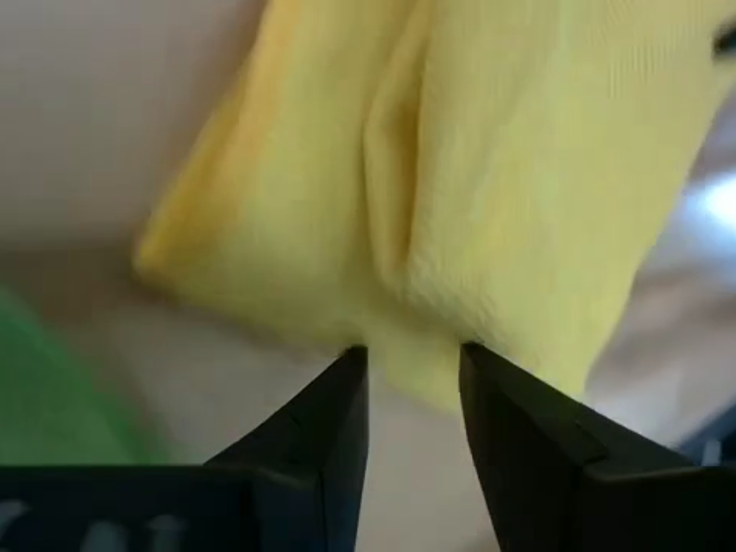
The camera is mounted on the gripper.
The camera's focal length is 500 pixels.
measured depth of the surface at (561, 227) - 13.1 centimetres.
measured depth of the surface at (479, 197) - 11.0 centimetres.
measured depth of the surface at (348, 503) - 7.6 centimetres.
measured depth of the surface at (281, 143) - 9.1 centimetres.
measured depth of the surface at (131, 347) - 8.8 centimetres.
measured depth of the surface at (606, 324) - 15.5 centimetres.
